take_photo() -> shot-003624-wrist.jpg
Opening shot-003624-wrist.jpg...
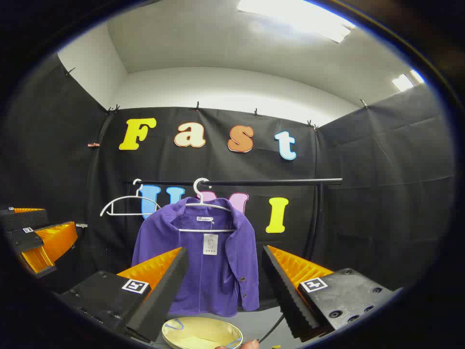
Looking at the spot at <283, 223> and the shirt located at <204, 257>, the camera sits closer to the shirt located at <204, 257>.
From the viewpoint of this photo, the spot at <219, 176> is one thousand twenty-nine millimetres away.
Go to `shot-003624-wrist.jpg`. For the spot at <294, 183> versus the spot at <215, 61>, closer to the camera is the spot at <294, 183>.
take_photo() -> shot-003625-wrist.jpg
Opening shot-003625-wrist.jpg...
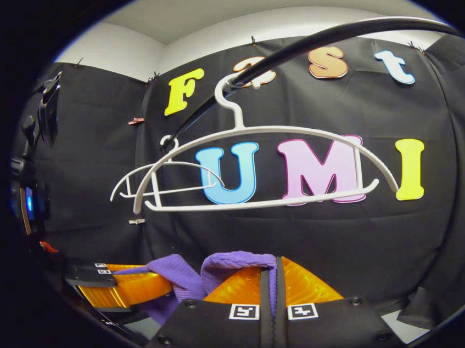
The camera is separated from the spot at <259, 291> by eighty-one millimetres.
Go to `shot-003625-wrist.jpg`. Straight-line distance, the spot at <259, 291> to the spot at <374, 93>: eight hundred sixty-two millimetres.
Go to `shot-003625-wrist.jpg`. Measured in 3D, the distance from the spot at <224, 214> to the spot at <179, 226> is three hundred twenty-three millimetres.
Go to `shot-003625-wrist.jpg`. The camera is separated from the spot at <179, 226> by nine hundred thirty-three millimetres.
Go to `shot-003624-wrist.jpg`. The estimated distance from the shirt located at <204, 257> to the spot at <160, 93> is one thousand nine hundred thirty-one millimetres.
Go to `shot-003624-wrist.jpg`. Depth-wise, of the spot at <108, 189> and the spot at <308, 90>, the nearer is the spot at <108, 189>.
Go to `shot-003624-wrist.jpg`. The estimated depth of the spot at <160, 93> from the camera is one thousand four hundred ninety-six millimetres.
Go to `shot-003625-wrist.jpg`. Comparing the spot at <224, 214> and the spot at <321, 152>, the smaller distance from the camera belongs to the spot at <321, 152>.
